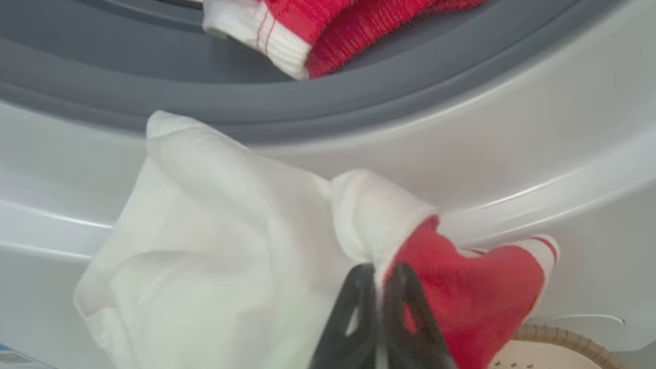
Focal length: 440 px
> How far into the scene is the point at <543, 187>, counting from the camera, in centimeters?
21.4 cm
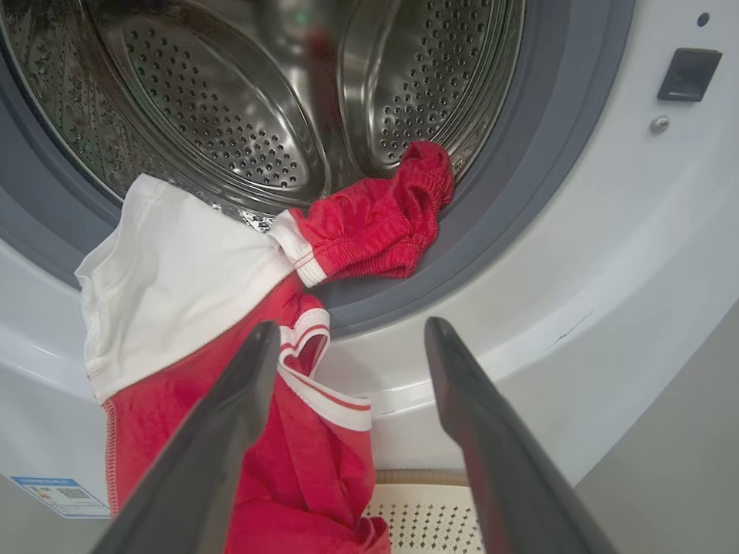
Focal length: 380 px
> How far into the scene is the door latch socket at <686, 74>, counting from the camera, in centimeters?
16.7 cm
